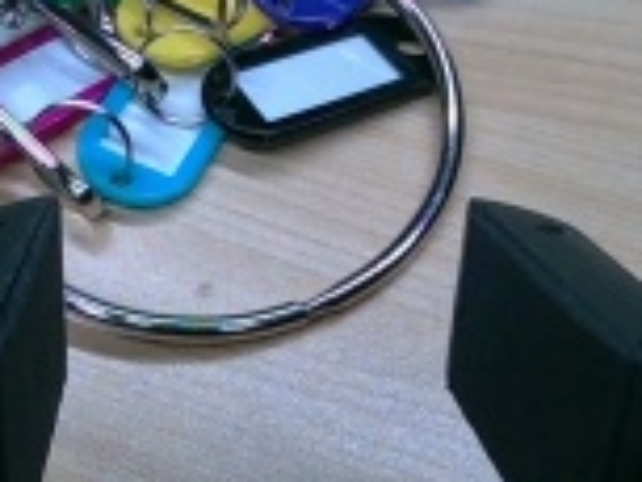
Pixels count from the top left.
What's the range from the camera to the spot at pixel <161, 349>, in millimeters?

136 mm.

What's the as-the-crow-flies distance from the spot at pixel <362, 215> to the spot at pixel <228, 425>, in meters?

0.042 m.

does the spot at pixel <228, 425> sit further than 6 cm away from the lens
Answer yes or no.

Yes.

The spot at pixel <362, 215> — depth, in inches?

6.0 in.

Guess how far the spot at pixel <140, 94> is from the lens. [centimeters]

15.5 cm.

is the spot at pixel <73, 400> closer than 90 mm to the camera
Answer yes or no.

No.

